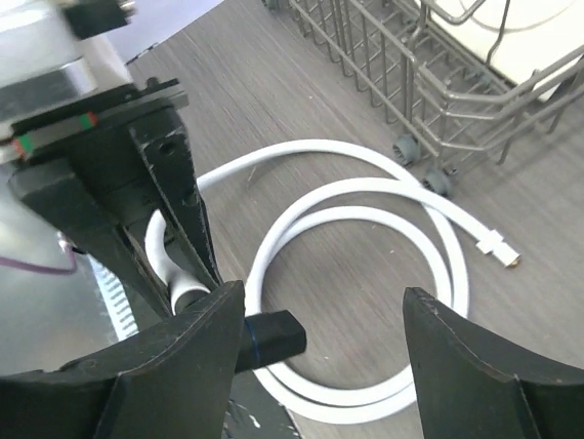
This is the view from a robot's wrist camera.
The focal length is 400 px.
Would the gripper have to move left or right to meet the hose connector at pixel (493,243)?
Right, judging by the image.

From the fingertips, how far forward (along the gripper axis) is the hose connector at pixel (493,243)?
16.0 cm along the approach axis.

